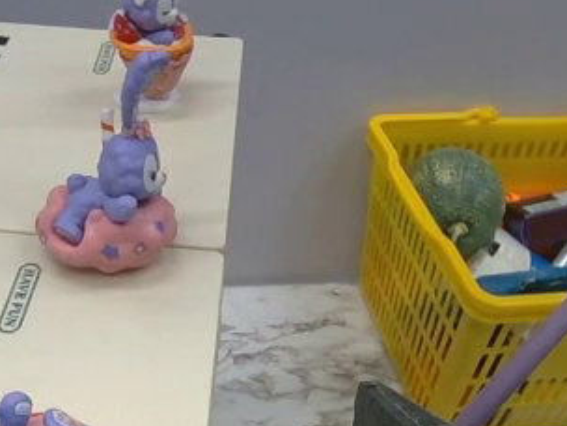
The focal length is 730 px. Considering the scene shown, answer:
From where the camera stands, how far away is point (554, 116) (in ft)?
3.088

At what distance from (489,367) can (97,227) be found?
1.698 feet

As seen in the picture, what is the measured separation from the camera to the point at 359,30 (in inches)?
31.98

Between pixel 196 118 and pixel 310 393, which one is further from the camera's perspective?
pixel 310 393

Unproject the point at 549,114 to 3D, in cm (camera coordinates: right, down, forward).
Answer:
(31.2, -11.2, 94.1)

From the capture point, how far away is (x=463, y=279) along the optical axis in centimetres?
66.2

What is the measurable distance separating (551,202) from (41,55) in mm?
636

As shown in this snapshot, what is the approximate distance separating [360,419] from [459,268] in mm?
546

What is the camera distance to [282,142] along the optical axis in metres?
0.870

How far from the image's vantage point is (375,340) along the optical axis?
921 mm

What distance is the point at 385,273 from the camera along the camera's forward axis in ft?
2.868

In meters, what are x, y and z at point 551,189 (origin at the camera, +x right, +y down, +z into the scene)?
(0.336, -0.026, 0.995)

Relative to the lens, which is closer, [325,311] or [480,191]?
[480,191]

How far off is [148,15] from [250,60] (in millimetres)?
394

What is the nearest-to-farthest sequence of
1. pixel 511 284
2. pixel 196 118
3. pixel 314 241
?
pixel 196 118 → pixel 511 284 → pixel 314 241

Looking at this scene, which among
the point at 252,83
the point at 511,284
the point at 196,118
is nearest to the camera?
the point at 196,118

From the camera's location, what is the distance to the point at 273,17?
0.778 meters

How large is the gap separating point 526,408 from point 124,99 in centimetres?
63.6

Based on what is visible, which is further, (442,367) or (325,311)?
(325,311)

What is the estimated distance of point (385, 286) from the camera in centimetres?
87.9

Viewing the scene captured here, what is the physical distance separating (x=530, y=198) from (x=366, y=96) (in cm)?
23.8

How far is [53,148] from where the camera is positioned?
16.06 inches

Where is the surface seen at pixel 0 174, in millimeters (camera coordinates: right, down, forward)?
(-152, -21, 382)
